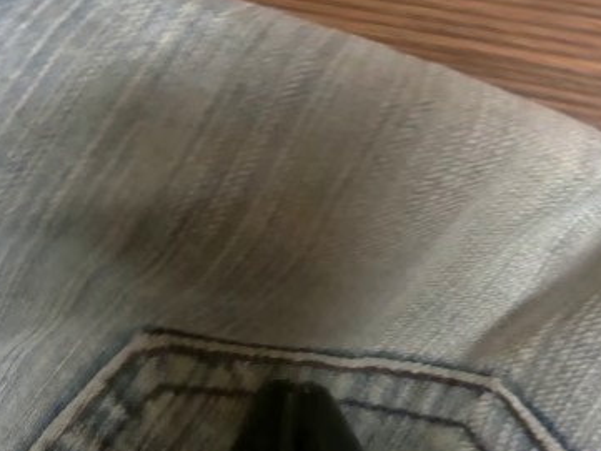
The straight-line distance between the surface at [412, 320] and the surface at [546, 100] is 5.4 cm.
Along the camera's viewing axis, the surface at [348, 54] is 11.2 cm out.
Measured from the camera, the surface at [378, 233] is 10.8 cm away.
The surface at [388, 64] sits 11.1 cm from the camera.
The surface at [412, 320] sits 10.4 cm from the camera.
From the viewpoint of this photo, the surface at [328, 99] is 11.1 cm away.
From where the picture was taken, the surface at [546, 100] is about 11.1 cm away.
